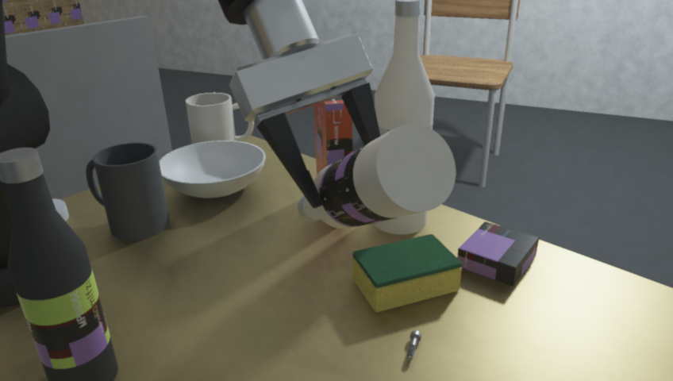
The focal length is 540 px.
depth of the sponge at (405,271) = 59.2cm.
camera depth of the bolt at (414,339) = 54.1cm.
Distance (the bolt at (414,339), the mug at (213,118)) = 56.0cm.
dist the sponge at (405,271) to the bottle at (385,179) = 26.5cm.
farther of the mug at (213,118) and the bottle at (385,179) = The mug.
the spot at (284,140)–the spot at (175,170) distance = 49.8cm.
the spot at (284,140) observed depth = 44.1cm.
